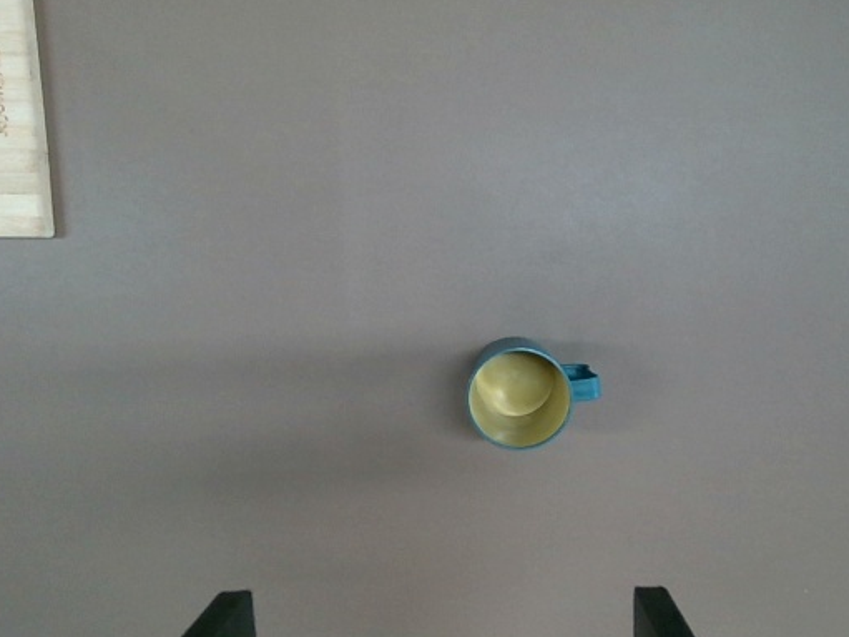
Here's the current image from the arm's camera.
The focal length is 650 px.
The dark teal ribbed cup seen at (x=520, y=396) lies roughly 42.9 centimetres from the fingertips.
